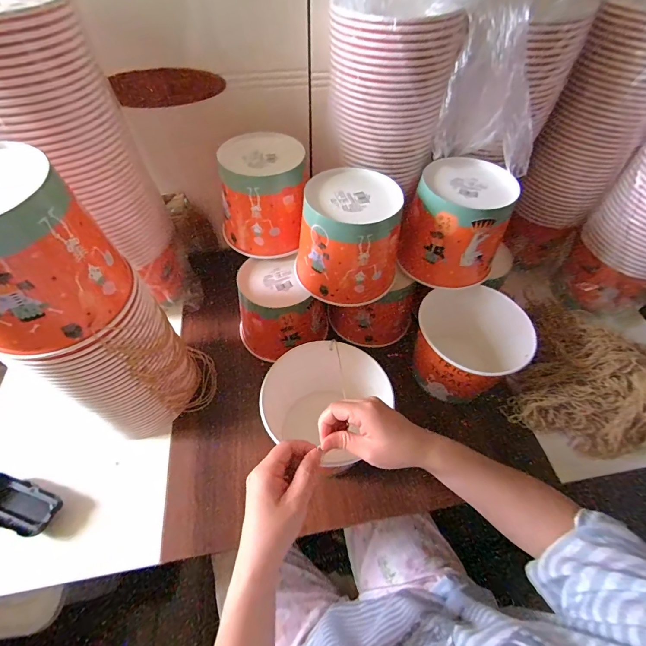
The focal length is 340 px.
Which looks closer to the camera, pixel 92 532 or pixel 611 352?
pixel 92 532

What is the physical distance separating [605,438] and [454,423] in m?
0.218

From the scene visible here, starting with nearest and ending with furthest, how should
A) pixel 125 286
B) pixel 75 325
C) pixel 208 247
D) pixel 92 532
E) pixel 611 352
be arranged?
pixel 75 325 → pixel 125 286 → pixel 92 532 → pixel 611 352 → pixel 208 247

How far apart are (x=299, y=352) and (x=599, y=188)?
0.584 meters

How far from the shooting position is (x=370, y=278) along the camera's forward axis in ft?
1.575

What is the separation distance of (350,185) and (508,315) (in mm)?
321

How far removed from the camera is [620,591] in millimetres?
276

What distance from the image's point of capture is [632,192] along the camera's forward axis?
1.762ft

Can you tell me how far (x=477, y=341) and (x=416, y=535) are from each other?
0.338m

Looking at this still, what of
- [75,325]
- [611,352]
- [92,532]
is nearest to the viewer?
[75,325]

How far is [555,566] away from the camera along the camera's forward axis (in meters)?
0.321

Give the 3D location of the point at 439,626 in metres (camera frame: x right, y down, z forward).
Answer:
(0.114, 0.296, 0.332)

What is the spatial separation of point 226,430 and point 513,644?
413mm

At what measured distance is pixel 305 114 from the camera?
59.8cm

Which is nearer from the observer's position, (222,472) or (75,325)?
(75,325)

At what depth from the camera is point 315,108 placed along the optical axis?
0.590 meters

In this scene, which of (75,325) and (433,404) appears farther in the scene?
(433,404)

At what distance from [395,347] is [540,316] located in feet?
0.946

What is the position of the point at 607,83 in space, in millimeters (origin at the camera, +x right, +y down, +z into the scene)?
(411, -346, 491)

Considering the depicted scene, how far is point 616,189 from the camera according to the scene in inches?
22.16

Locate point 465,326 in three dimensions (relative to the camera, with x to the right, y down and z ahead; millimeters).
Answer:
(259, 6, 618)

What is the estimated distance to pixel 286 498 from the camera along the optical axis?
31.0 centimetres

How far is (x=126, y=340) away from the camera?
38.2 cm
